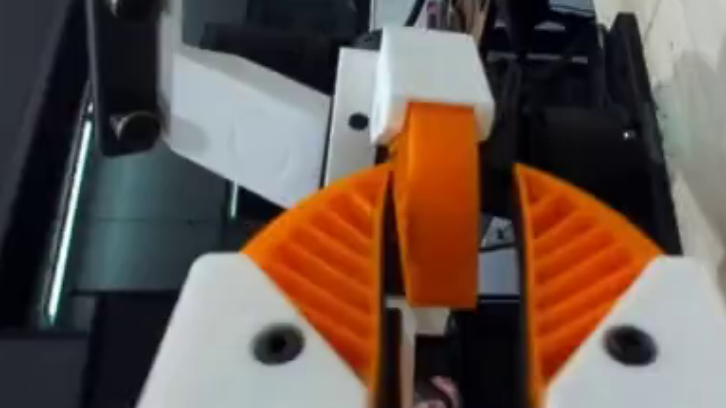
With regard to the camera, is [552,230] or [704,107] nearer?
[552,230]

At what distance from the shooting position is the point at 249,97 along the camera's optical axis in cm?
29.4

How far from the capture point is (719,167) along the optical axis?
0.342 m

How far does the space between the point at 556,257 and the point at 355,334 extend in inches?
1.68

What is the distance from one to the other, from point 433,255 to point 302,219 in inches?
1.42

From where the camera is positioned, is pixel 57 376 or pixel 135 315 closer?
pixel 135 315

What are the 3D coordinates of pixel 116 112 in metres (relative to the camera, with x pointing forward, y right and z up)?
(0.323, -0.110, 0.042)

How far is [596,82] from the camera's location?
52.5 cm

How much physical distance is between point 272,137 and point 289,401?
7.84 inches

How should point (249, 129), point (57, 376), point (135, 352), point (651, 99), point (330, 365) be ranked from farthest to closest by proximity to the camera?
point (57, 376) > point (135, 352) > point (651, 99) > point (249, 129) > point (330, 365)

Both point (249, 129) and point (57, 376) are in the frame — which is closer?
point (249, 129)

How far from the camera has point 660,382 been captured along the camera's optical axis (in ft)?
0.336

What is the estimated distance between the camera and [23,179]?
81.64 inches

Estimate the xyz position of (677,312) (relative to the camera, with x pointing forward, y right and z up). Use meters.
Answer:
(0.114, 0.053, -0.018)

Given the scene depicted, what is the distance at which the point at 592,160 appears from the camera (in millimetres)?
415

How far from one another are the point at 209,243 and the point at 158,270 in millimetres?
260

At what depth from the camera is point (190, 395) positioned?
0.108 metres

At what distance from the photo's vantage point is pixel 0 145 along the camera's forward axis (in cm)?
208.3

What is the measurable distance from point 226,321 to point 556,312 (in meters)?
0.056

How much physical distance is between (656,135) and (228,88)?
10.51 inches

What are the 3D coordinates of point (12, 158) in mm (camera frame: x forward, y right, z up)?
(2068, -983, 133)

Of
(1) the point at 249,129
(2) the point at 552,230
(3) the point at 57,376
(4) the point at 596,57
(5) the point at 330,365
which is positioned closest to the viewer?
(5) the point at 330,365

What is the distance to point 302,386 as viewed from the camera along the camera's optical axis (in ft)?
0.351
